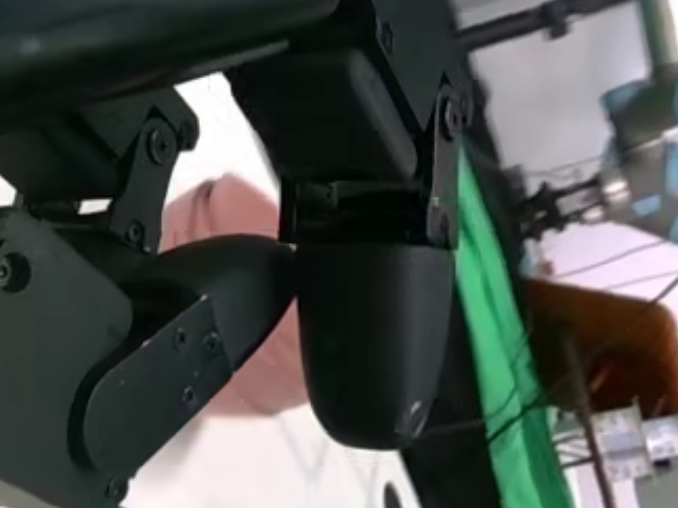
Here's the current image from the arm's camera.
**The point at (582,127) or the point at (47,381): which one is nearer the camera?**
The point at (47,381)

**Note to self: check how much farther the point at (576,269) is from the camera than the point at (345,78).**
About 1819 millimeters

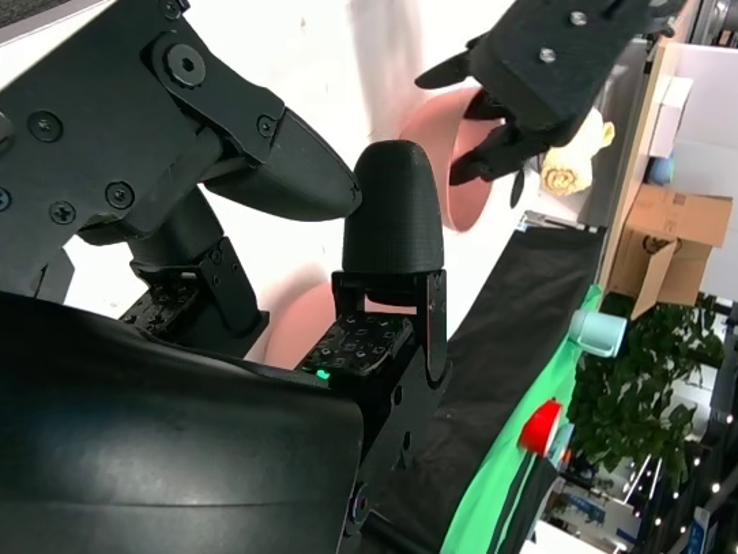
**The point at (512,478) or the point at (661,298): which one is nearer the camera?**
The point at (512,478)

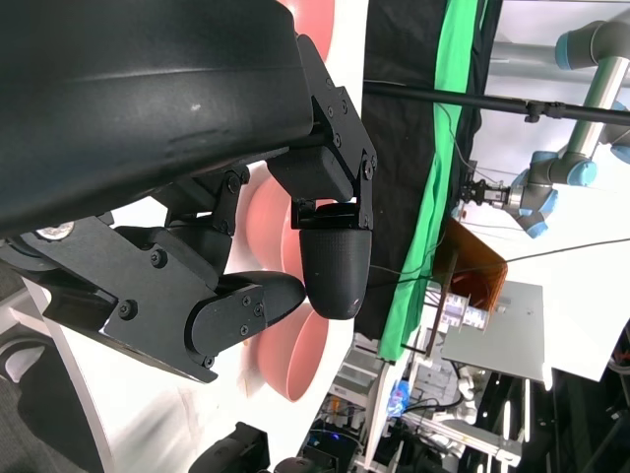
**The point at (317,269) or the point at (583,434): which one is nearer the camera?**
The point at (317,269)

